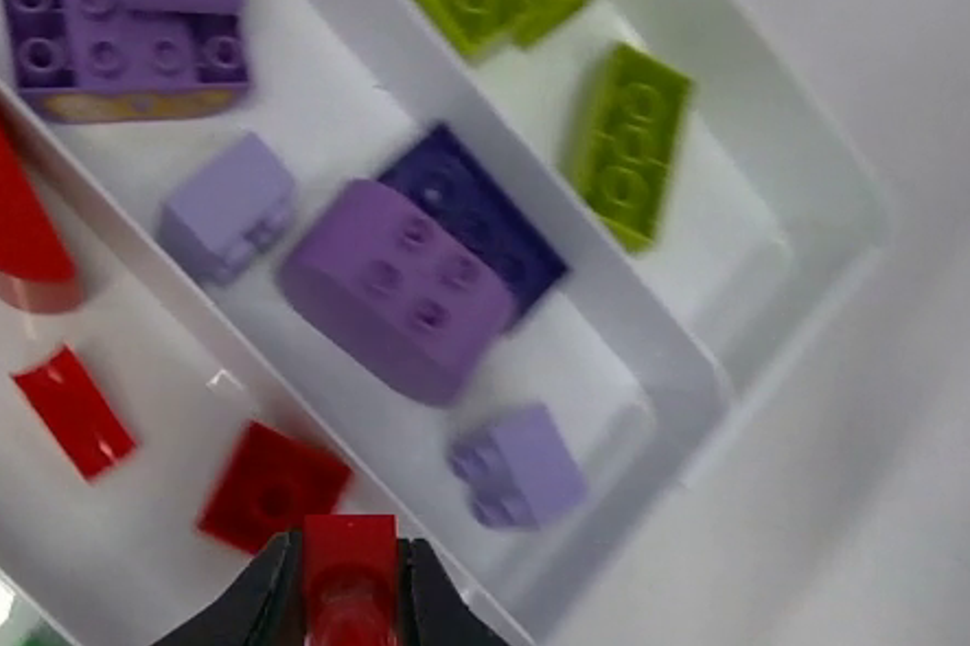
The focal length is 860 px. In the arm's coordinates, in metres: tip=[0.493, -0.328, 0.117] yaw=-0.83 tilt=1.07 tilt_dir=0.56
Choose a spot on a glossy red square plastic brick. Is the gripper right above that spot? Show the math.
Glossy red square plastic brick: pixel (281, 478)
Where the gripper would land: (352, 551)
Gap right in the picture ≈ 0.001 m
Gap up in the picture ≈ 0.022 m
Picture right, in the arm's axes = (cos(yaw), sin(yaw)) = (cos(-0.83), sin(-0.83)) = (0.675, -0.738)
Picture up, in the arm's axes = (-sin(yaw), cos(yaw)) = (0.738, 0.675)
Move = gap right × picture right + gap up × picture up = 0.001 × (0.675, -0.738) + 0.022 × (0.738, 0.675) = (0.017, 0.014) m
Target = tip + move = (0.493, -0.328) + (0.017, 0.014) = (0.510, -0.314) m
Distance to move = √(0.017² + 0.014²) = 0.022 m
Lined up (within 0.02 m)? 0.022 ≥ 0.02, so no
